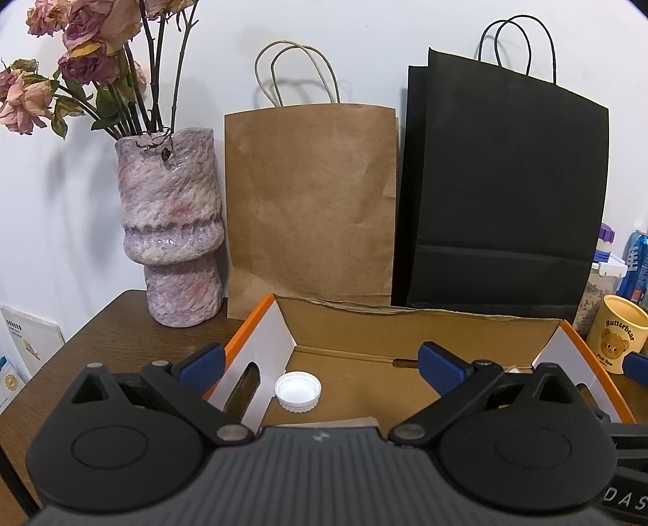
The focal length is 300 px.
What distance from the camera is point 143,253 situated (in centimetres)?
29.7

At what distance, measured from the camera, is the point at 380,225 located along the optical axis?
0.329 meters

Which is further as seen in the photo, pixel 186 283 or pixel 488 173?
pixel 186 283

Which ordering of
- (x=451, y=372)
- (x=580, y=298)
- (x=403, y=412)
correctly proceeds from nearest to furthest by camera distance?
(x=451, y=372), (x=403, y=412), (x=580, y=298)

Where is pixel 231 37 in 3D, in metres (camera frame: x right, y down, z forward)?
(-0.125, -0.319, 0.309)

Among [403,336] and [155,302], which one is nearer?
[403,336]

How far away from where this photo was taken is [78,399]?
0.205 feet

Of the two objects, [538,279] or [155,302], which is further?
[155,302]

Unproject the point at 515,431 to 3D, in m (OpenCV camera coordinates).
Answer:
(0.044, 0.037, 0.051)

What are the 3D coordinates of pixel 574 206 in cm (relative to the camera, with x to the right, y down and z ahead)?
(29.0, -7.3, 25.2)

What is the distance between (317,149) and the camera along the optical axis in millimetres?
312

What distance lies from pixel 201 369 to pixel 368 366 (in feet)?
0.747

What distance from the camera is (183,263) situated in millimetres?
333

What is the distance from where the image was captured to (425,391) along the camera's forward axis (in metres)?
0.271

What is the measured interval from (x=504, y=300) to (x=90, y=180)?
659mm

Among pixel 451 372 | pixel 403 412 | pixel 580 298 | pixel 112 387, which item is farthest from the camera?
pixel 580 298

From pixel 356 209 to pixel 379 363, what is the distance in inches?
6.63

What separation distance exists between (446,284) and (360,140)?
180 millimetres

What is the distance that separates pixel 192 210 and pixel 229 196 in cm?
6.3

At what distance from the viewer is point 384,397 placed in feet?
0.878

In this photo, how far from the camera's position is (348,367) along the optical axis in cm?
30.6

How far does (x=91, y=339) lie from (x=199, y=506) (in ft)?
1.333

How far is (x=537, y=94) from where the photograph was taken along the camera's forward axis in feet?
0.714
